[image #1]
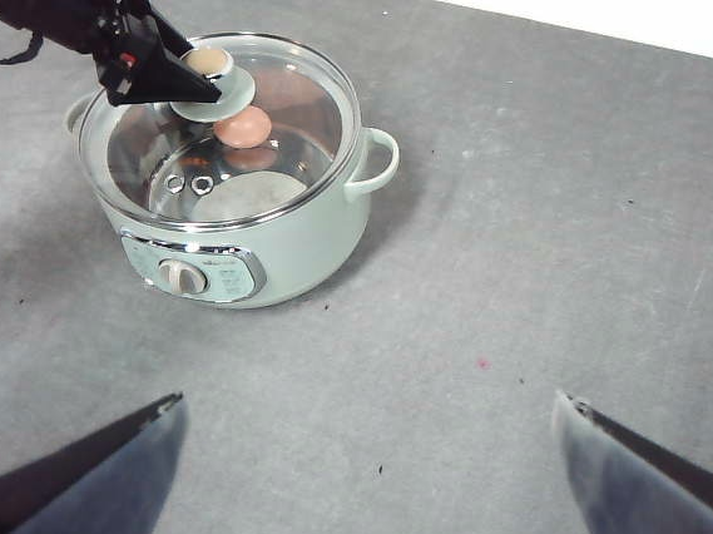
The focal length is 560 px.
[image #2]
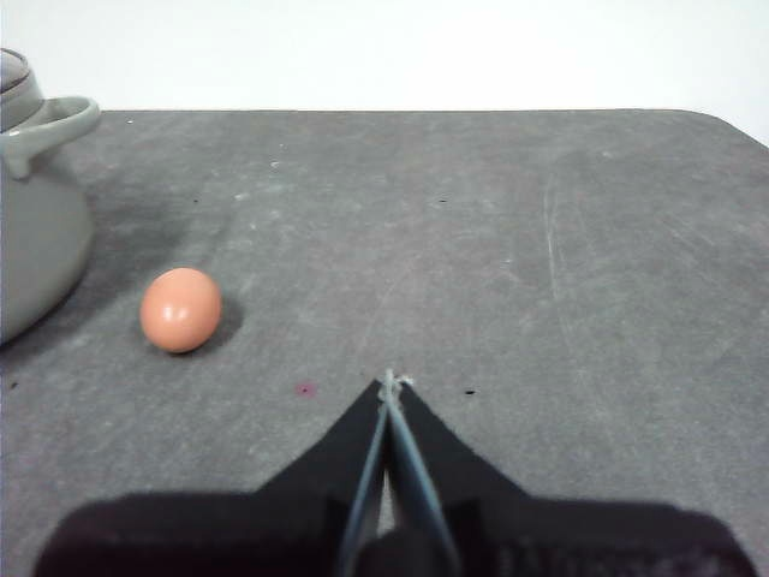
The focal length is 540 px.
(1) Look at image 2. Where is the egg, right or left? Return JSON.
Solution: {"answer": "left"}
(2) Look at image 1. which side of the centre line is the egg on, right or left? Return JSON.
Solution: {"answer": "left"}
